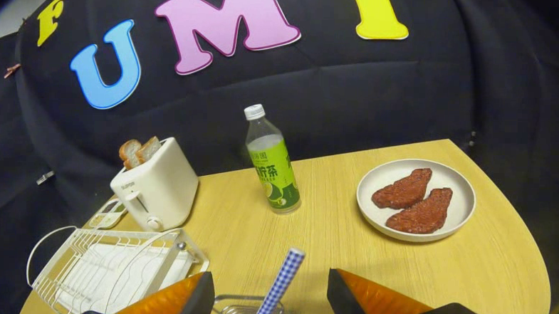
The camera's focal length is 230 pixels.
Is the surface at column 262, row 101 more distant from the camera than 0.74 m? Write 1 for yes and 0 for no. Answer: 0
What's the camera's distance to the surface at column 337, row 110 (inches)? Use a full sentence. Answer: The camera sees the surface at column 337, row 110 at a depth of 22.9 in.
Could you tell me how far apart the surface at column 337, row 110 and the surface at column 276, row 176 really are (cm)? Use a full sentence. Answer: The actual distance between the surface at column 337, row 110 and the surface at column 276, row 176 is close to 32.7 cm.
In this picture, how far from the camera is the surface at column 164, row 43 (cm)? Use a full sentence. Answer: The camera is separated from the surface at column 164, row 43 by 50.4 cm.
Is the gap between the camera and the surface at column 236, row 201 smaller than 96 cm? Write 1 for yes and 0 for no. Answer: 1
